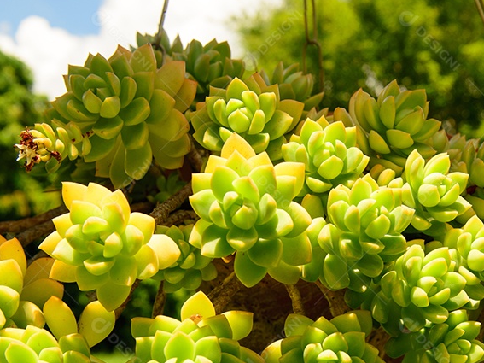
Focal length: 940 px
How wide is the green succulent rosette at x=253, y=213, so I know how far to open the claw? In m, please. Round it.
Side to side, the width of the green succulent rosette at x=253, y=213 is about 0.07 metres.
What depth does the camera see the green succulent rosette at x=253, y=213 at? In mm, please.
Relative to the camera, the green succulent rosette at x=253, y=213 sits at a depth of 497 millimetres.
